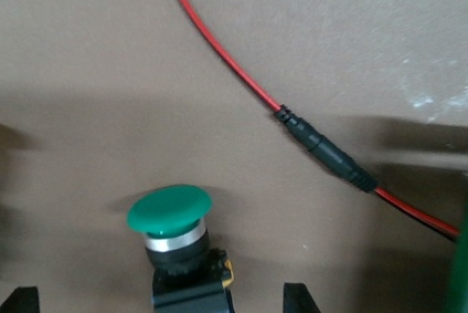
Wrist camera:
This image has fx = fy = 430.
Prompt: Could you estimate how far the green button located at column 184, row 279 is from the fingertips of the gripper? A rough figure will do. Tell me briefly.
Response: The green button located at column 184, row 279 is 3 cm away.

